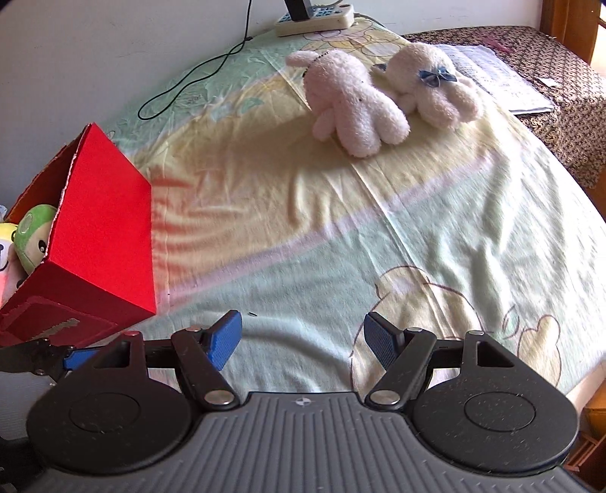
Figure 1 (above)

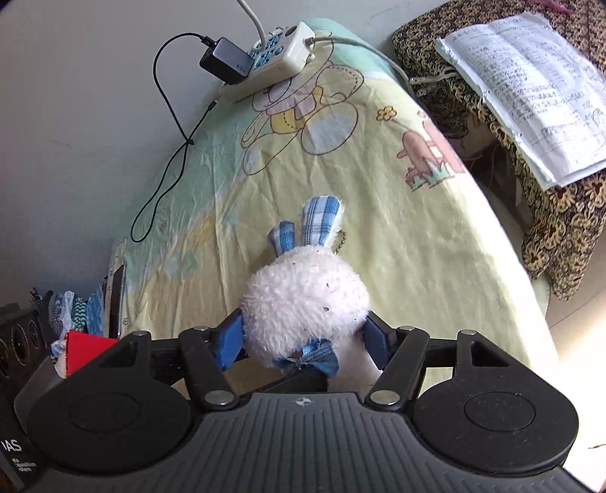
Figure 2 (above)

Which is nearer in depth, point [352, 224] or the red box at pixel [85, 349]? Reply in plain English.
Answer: Point [352, 224] sits closer.
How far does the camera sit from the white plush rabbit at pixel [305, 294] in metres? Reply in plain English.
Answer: I'd estimate 0.127 metres.
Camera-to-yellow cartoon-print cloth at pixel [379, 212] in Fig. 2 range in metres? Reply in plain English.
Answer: It's roughly 0.191 metres from the lens.
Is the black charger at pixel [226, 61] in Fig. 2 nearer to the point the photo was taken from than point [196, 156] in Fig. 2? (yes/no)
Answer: Yes.
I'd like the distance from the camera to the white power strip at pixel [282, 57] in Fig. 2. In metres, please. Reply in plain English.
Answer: The white power strip at pixel [282, 57] in Fig. 2 sits about 0.295 metres away.
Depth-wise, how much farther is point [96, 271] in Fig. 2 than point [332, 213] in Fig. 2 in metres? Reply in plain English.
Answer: By about 0.648 metres.
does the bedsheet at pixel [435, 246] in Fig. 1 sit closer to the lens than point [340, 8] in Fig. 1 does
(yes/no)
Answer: Yes.
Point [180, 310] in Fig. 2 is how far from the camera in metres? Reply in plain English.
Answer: I'd say 0.322 metres.
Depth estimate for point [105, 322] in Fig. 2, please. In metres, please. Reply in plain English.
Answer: I'd estimate 0.559 metres.
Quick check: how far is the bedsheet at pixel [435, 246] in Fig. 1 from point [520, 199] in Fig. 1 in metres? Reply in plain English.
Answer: Approximately 0.104 metres.
